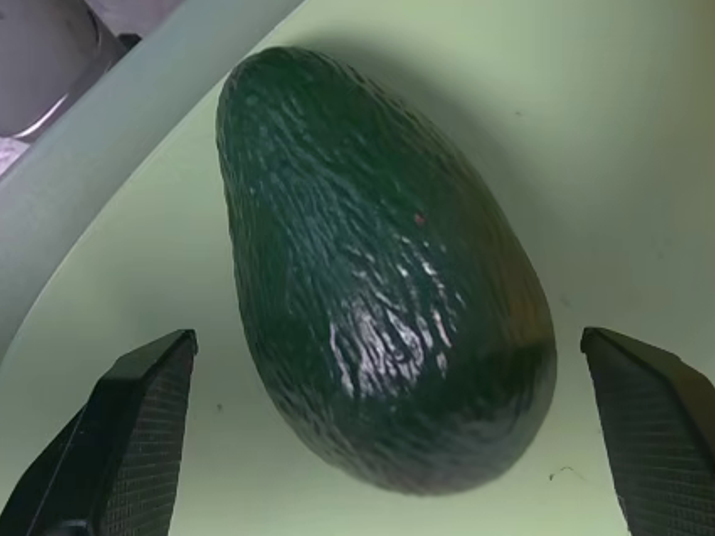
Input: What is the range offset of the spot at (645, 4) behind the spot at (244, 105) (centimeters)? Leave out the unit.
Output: 3.0
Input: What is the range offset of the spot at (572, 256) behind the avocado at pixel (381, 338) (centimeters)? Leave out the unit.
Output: 5.6
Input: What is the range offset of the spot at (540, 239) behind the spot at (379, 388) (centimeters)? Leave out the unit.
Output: 5.4
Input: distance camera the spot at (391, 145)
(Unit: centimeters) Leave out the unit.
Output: 12.7
